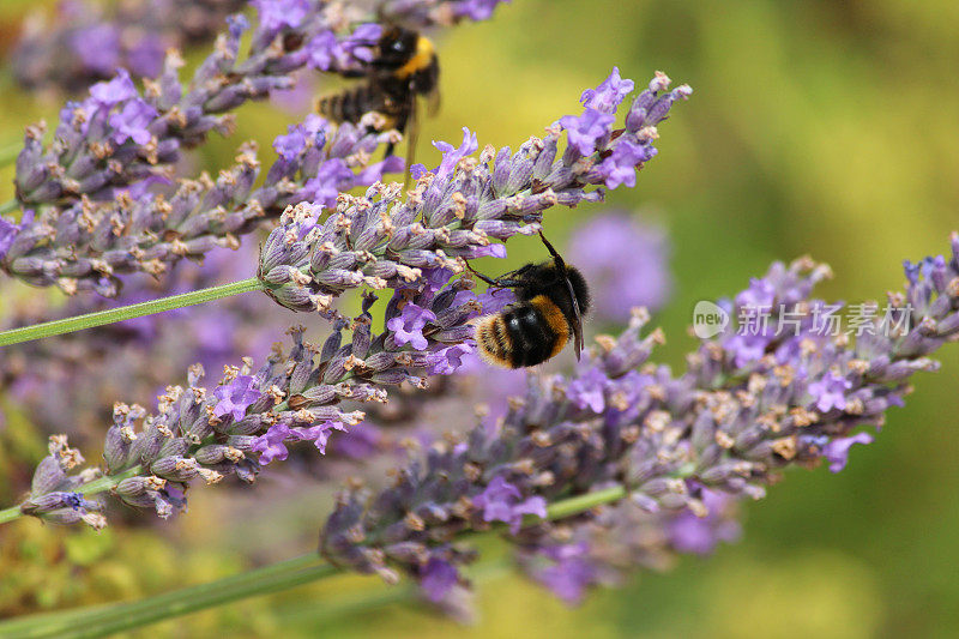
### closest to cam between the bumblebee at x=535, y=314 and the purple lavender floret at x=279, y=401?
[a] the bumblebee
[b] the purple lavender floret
b

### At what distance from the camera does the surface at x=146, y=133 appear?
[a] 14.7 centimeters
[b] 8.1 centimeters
a

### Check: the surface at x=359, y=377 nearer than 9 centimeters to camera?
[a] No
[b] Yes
a

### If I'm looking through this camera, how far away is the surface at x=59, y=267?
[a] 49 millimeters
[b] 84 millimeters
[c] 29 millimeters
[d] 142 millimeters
d

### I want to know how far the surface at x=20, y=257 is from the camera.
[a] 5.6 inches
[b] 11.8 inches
a

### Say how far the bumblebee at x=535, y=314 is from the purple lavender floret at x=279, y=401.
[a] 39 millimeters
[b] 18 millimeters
a

